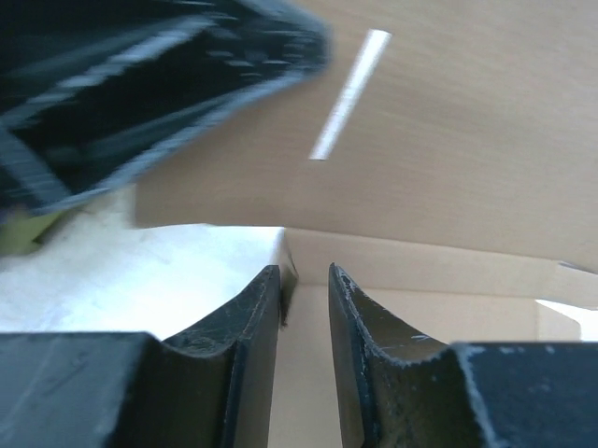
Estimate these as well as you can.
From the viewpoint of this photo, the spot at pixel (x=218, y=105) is 9.7cm away.
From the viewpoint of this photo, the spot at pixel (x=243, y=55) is 9.2cm away.
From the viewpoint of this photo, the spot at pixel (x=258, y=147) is 12.8cm away.
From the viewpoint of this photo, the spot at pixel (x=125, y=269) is 34.4cm away.
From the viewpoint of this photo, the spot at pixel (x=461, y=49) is 11.4cm away.
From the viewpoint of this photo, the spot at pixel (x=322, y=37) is 9.9cm away.
